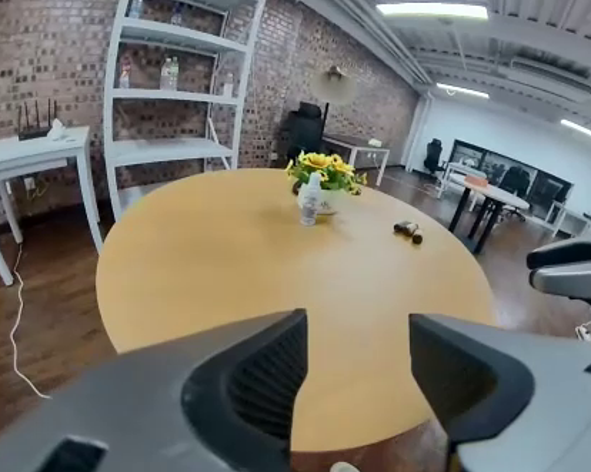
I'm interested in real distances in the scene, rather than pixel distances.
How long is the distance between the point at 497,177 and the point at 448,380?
20.593 ft

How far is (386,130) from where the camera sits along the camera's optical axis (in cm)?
427.7

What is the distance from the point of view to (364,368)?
27.0 centimetres

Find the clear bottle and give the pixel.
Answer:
[309,206]

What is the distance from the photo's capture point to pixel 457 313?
0.346 m

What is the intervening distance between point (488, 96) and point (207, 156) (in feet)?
16.836

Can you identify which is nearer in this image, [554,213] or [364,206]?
[364,206]

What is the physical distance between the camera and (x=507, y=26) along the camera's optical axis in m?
0.958

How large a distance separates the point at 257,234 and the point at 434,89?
603.5 cm

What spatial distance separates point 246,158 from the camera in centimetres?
256.5

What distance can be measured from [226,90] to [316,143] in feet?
4.521

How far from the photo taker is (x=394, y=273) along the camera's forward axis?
0.450 metres

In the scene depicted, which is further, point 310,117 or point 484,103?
point 484,103

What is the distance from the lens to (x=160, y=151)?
57.93 inches

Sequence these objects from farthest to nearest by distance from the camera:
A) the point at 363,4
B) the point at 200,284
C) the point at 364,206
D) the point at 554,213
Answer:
1. the point at 554,213
2. the point at 363,4
3. the point at 364,206
4. the point at 200,284

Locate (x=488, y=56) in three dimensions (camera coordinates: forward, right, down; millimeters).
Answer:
(1931, 3172, -3119)

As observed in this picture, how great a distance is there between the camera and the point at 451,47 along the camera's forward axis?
7.634 ft

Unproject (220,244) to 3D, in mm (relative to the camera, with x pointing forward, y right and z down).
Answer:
(475, -161, 20)
